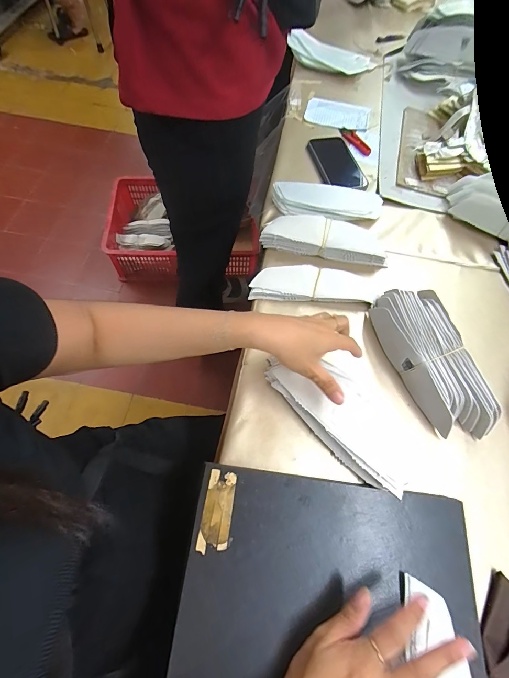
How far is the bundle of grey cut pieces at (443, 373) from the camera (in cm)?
44.7
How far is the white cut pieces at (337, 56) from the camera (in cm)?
81.2
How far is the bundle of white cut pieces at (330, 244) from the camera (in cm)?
53.8
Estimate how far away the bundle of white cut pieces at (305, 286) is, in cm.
51.4
